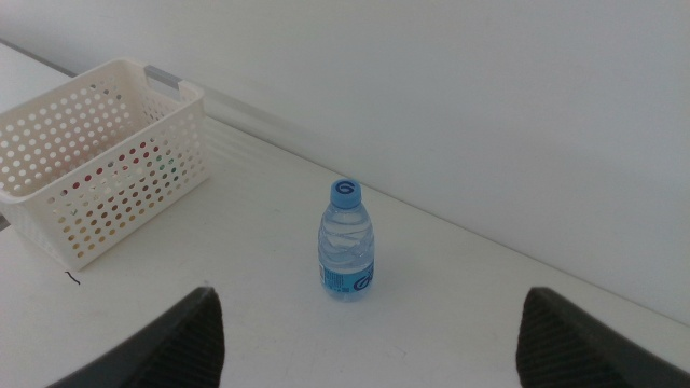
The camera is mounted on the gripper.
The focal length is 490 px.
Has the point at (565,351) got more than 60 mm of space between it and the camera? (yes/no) Yes
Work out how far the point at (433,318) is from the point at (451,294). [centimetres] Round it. That's roughly 4 cm.
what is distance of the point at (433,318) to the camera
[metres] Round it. Maybe 0.58 m.
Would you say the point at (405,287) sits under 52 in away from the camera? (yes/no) Yes
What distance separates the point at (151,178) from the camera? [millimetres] Depth: 641 mm.
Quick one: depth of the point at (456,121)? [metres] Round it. The camera is 0.57 m from the point at (456,121).
